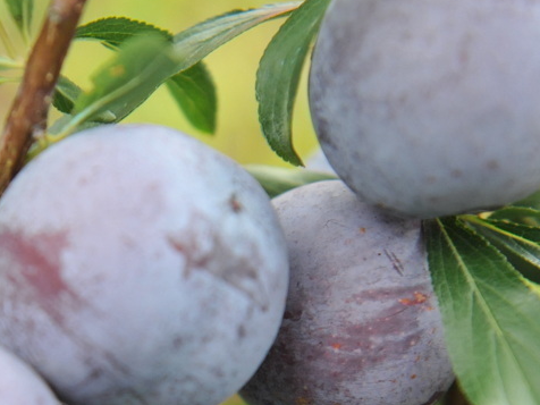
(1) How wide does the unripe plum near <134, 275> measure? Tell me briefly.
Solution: The span of the unripe plum near <134, 275> from edge to edge is 4.3 cm.
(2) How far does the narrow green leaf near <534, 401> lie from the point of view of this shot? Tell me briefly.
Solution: The distance between the lens and the narrow green leaf near <534, 401> is 20.0 cm.
